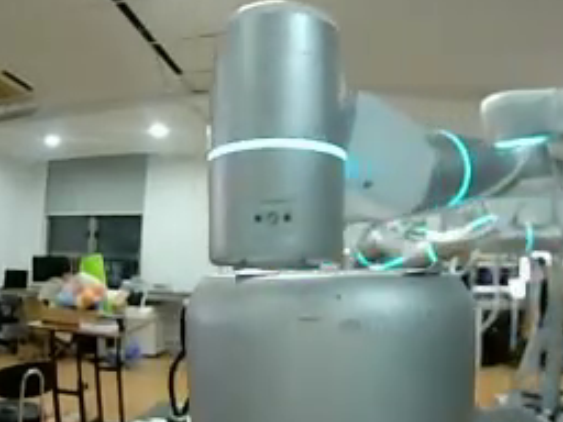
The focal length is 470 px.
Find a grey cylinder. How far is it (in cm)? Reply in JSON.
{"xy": [276, 104], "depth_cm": 28.8}
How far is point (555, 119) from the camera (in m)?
0.65
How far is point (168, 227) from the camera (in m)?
4.96
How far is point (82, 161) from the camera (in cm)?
498.7
